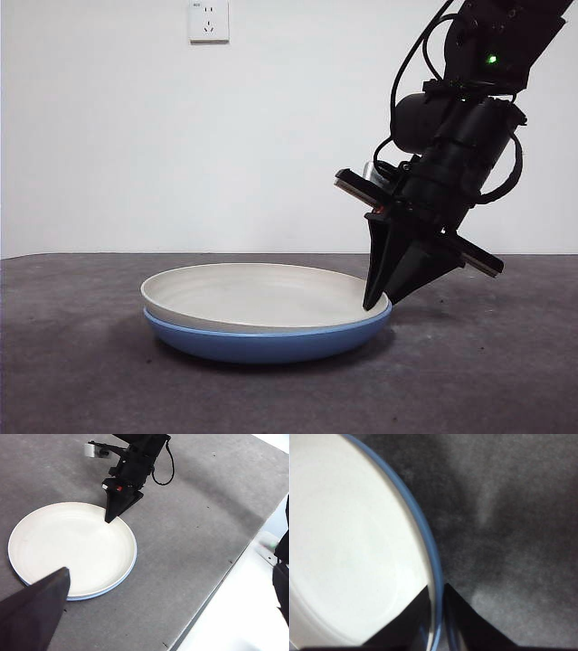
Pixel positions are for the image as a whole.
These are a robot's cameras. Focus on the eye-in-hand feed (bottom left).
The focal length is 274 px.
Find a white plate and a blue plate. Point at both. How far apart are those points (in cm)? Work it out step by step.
White plate: at (65, 539), depth ≈ 50.3 cm
Blue plate: at (98, 593), depth ≈ 43.7 cm
Offset across the image ≈ 11.0 cm
Depth offset = 50.3 − 43.7 = 6.6 cm
Total distance = √(offset across the image² + depth offset²) = √(11.0² + 6.6²) = 12.8 cm
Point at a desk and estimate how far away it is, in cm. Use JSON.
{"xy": [217, 482], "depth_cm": 76.4}
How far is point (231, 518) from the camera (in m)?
0.669
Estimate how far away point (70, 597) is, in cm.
42.1
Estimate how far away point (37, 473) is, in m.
0.619
